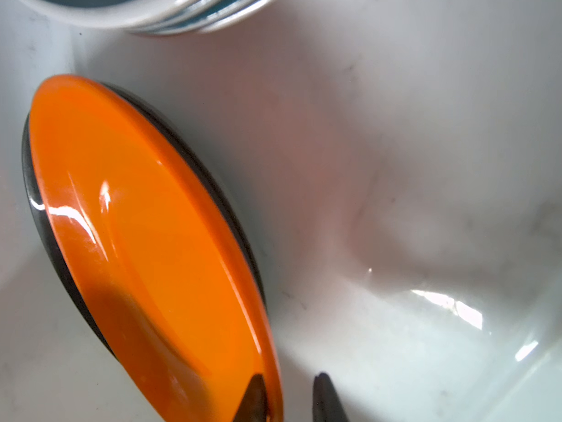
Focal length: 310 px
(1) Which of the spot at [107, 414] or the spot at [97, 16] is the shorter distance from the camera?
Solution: The spot at [97, 16] is nearer the lens.
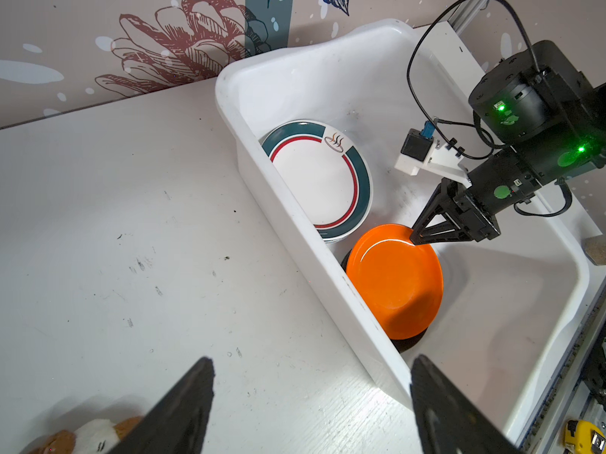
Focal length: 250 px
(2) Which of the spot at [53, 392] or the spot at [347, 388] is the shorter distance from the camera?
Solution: The spot at [53, 392] is nearer the lens.
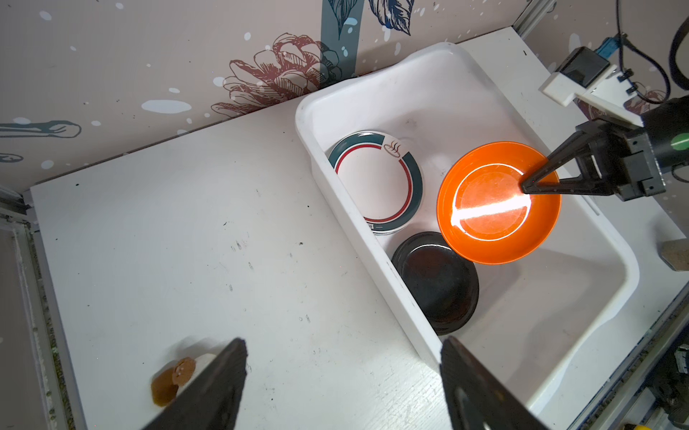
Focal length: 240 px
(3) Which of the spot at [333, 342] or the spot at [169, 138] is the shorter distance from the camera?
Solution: The spot at [333, 342] is nearer the lens.
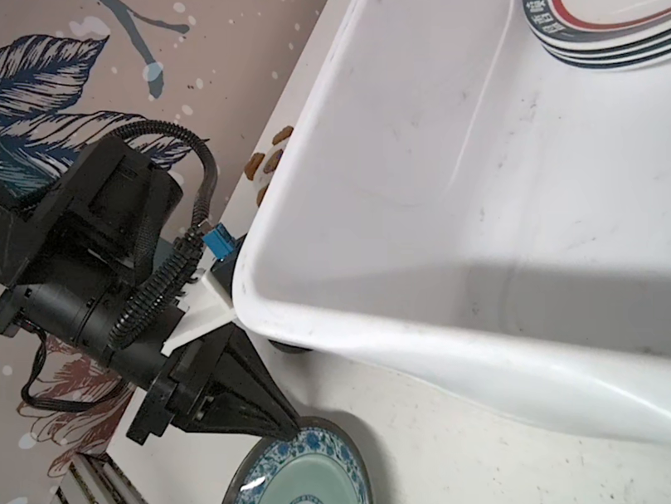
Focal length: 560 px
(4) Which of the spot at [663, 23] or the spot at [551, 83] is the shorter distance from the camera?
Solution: The spot at [663, 23] is nearer the lens.
